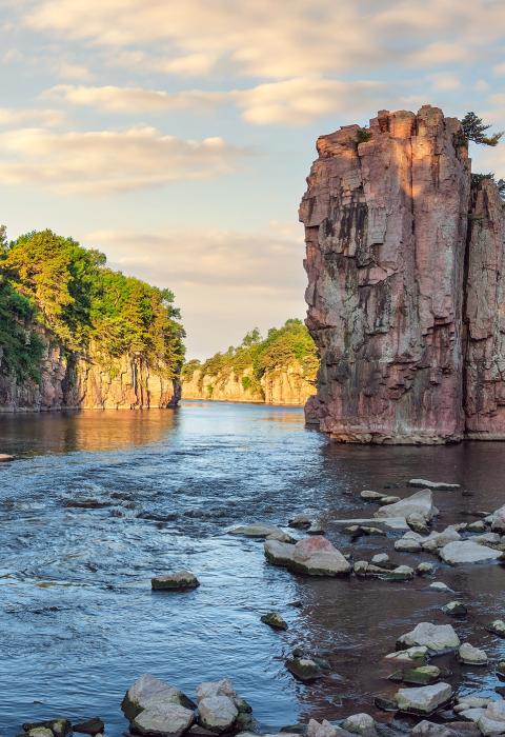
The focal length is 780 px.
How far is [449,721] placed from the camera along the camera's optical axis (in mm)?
9711

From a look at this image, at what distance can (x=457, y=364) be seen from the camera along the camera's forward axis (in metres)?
56.3

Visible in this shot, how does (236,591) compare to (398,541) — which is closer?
(236,591)

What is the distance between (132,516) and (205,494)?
5708 mm

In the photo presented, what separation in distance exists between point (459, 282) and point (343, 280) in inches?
349

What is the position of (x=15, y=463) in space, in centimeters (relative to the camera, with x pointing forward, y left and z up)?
(3759, 1145, -460)

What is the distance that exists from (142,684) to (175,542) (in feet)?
33.2

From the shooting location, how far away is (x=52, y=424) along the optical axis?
72312mm

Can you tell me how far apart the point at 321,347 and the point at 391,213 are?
11516 mm

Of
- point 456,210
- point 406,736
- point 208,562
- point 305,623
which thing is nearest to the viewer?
point 406,736

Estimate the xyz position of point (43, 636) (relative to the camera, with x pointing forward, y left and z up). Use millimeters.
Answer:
(12625, 3386, -4341)

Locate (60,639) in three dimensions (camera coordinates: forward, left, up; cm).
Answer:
(1250, 308, -435)

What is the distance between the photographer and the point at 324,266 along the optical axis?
185 feet

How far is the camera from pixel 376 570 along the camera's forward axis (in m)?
16.7

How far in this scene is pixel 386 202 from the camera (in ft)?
174

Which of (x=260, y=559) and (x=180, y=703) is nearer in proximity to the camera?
(x=180, y=703)

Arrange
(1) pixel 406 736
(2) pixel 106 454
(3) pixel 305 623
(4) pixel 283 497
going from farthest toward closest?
(2) pixel 106 454 > (4) pixel 283 497 > (3) pixel 305 623 > (1) pixel 406 736

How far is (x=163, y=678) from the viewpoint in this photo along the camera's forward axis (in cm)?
1105

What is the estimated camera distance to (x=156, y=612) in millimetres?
14016

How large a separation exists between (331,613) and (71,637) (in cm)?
460

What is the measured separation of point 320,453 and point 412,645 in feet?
118

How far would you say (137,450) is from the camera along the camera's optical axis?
159ft

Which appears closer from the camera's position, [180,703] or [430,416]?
[180,703]
